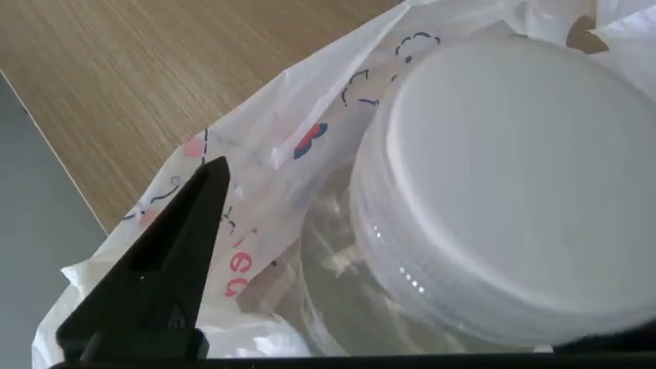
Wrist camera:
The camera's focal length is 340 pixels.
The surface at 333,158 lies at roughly 21.0 centimeters from the camera.
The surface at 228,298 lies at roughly 16.1 centimeters from the camera.
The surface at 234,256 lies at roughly 17.5 centimeters from the camera.
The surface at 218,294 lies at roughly 16.1 centimeters from the camera.
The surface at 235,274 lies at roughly 17.1 centimeters from the camera.
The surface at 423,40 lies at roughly 20.1 centimeters from the camera.
